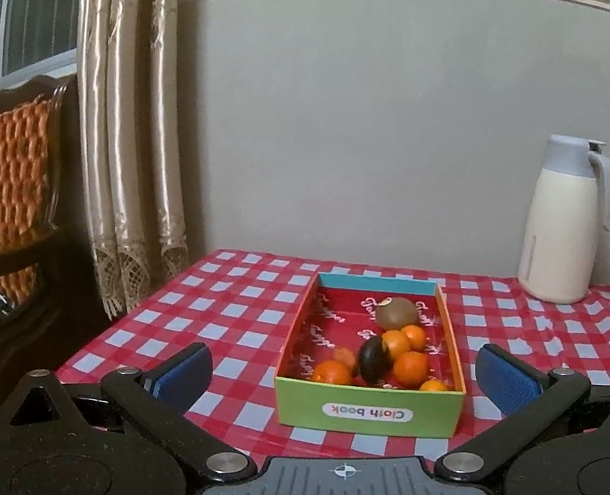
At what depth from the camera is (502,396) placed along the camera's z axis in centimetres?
10.7

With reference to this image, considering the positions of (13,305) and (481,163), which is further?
(13,305)

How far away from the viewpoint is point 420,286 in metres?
0.505

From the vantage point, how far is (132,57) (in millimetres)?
632

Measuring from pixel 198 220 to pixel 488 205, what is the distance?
0.571m

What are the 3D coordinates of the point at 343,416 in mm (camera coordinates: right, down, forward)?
(30, 143, 320)

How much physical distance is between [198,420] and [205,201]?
1.796 feet

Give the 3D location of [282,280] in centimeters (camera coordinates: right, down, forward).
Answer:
(-3.6, 5.3, 64.3)

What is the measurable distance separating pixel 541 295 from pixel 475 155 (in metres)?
0.259

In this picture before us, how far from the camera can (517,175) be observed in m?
0.615

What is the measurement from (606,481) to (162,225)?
79.7 cm

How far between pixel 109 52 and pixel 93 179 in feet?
0.791

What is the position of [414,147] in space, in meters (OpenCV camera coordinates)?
(0.186, -0.173, 0.658)

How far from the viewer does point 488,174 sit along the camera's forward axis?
2.071 ft

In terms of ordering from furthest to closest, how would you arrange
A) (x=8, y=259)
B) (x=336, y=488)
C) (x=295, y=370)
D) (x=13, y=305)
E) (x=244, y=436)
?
(x=13, y=305)
(x=8, y=259)
(x=295, y=370)
(x=244, y=436)
(x=336, y=488)

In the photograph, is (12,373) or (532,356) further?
(12,373)

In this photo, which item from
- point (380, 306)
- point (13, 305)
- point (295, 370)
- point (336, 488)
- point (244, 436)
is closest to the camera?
point (336, 488)

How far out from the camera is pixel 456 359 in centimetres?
34.4

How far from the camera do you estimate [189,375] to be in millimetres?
115

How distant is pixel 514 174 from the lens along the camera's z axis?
2.022 ft

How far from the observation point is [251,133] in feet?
2.431

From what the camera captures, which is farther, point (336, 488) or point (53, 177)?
point (53, 177)

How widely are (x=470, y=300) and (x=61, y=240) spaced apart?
0.764 meters
